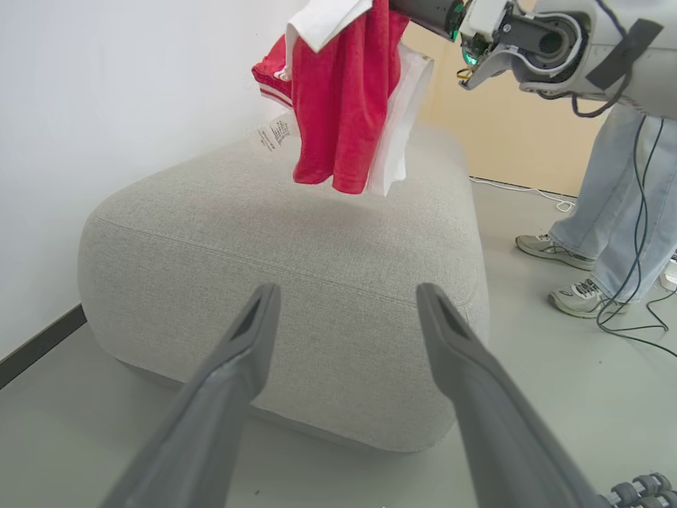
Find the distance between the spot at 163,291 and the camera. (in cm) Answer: 42.3 centimetres
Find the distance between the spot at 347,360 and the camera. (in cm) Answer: 39.0 centimetres
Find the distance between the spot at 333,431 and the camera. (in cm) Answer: 45.9 centimetres
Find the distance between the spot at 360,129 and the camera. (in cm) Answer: 29.6 centimetres
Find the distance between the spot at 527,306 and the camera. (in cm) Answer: 95.5 centimetres
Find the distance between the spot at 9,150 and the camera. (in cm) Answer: 51.2 centimetres
